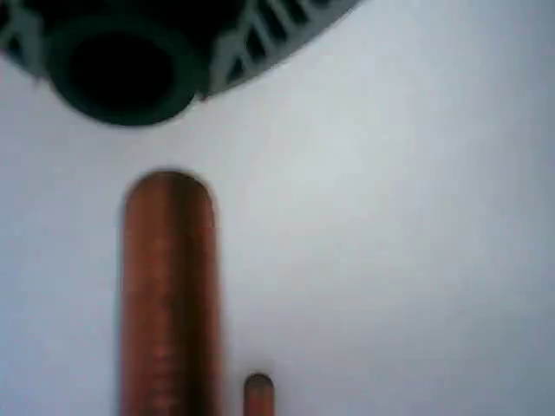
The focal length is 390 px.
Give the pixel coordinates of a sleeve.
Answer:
[121,77]

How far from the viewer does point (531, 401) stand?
0.203 m

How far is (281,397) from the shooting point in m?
0.205

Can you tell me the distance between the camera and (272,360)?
0.216 meters
